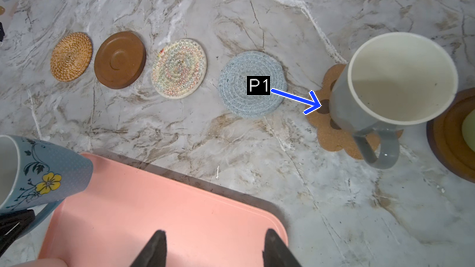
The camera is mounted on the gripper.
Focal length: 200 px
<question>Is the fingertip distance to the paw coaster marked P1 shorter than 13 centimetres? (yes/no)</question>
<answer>No.</answer>
